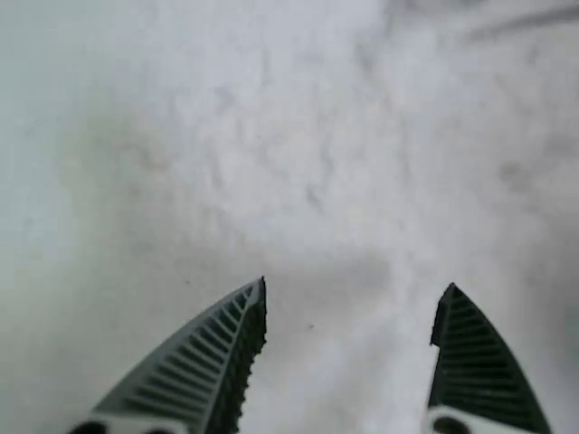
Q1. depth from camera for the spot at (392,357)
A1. 135 millimeters

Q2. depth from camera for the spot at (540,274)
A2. 127 millimeters

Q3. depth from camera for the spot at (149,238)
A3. 154 millimeters

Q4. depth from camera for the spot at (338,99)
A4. 141 millimeters

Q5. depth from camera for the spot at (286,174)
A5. 144 millimeters

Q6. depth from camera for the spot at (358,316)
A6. 137 millimeters

